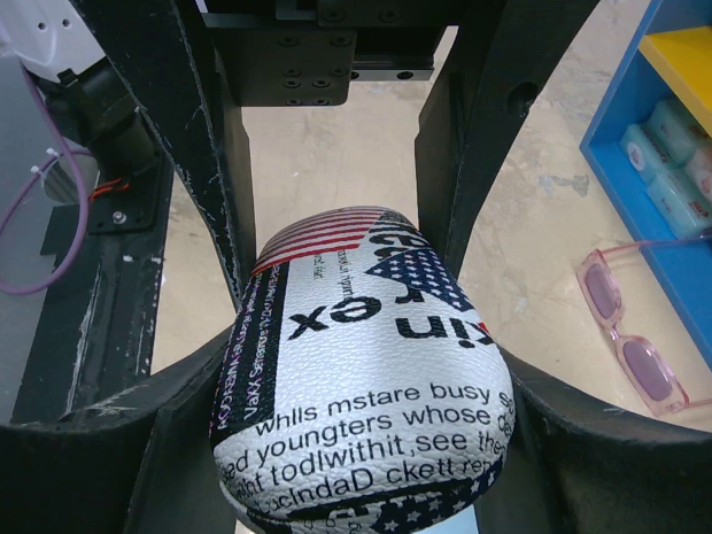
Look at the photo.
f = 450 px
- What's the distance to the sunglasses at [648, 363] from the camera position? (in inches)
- About 13.9 inches
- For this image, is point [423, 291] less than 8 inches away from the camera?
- Yes
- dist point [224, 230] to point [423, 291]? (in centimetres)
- About 6.4 centimetres
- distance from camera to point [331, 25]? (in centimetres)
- About 12.4 centimetres
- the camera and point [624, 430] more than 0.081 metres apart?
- No
